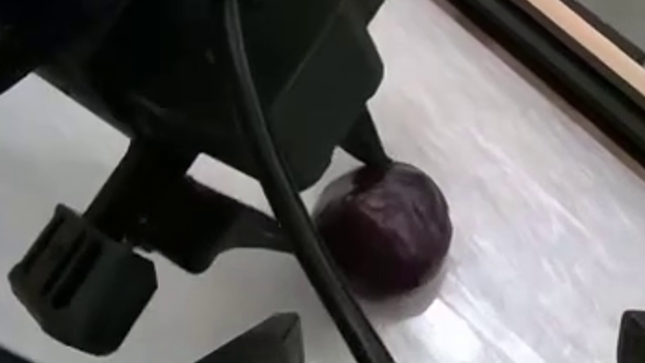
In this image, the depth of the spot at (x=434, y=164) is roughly 13 in.
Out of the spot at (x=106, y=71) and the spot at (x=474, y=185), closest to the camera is the spot at (x=106, y=71).
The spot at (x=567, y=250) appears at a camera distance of 12 in.
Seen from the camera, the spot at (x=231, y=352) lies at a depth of 3 in.
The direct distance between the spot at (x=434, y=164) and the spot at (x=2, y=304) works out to 10 in.
